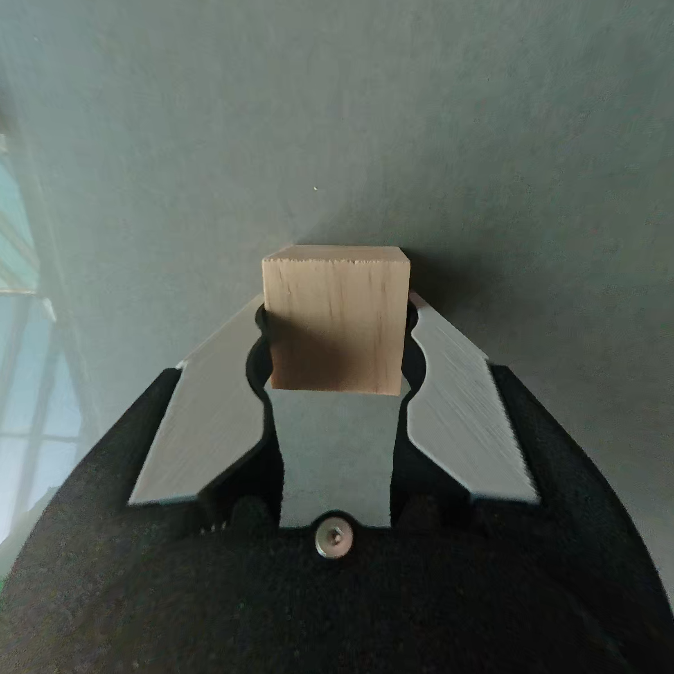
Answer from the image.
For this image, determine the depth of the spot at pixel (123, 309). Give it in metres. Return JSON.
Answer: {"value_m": 0.179}
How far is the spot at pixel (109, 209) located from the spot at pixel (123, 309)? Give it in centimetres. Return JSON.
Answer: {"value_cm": 5.0}
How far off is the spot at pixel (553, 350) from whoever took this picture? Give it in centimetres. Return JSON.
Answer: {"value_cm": 16.5}
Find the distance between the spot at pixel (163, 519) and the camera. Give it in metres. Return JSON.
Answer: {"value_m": 0.060}
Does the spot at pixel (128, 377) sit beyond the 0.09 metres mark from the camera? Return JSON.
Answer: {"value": true}
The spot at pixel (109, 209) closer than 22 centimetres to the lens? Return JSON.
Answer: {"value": true}
